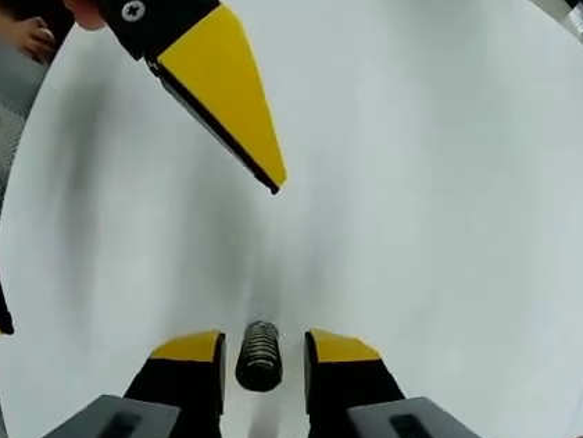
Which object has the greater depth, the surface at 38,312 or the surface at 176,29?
The surface at 38,312.
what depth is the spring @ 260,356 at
About 9.2 centimeters.
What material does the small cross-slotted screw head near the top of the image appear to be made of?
The screw head appears to be made of metal.
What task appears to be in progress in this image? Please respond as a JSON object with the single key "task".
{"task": "grasping or positioning a small dark ribbed cylindrical object"}
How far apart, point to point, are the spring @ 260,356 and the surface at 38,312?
About 14.3 centimeters.
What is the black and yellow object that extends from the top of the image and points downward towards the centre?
A tapered gripper finger
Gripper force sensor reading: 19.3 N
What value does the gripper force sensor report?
The gripper force sensor reports 19.3 N.
